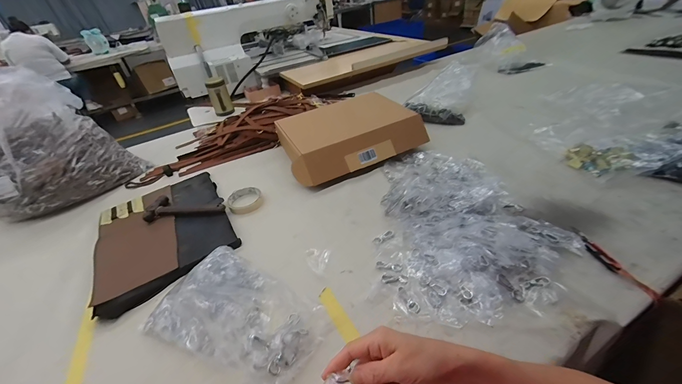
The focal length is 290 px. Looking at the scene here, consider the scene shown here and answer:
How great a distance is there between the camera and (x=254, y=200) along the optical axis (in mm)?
719

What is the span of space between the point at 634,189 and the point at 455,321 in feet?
1.805

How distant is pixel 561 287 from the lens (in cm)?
45.0

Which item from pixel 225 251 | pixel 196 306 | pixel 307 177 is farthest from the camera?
pixel 307 177

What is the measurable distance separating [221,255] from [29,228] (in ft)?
2.079

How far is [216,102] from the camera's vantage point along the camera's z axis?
4.301 feet

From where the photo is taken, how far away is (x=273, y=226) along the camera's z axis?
0.651 metres

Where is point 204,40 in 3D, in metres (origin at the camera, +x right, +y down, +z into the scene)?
(-0.712, -0.790, 1.512)

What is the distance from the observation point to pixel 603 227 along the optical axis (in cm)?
55.6

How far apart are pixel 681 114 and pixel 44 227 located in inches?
68.50

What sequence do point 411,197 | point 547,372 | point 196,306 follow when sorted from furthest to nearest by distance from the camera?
point 411,197
point 196,306
point 547,372

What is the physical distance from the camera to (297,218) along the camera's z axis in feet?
2.125

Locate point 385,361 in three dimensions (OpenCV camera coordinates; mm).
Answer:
(44, 168, 286)

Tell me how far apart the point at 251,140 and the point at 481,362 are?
2.830 feet

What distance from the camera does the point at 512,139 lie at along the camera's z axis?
34.94 inches

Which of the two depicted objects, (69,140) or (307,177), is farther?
(69,140)

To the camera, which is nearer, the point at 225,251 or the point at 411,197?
the point at 225,251

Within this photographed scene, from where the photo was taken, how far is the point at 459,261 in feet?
1.561

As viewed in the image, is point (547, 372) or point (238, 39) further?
point (238, 39)

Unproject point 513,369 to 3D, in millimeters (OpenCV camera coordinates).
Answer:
(174, 179, 293)

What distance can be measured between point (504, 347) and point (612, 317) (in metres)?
0.168

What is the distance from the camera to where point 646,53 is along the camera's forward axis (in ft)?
4.064

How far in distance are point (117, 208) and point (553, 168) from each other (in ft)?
3.677
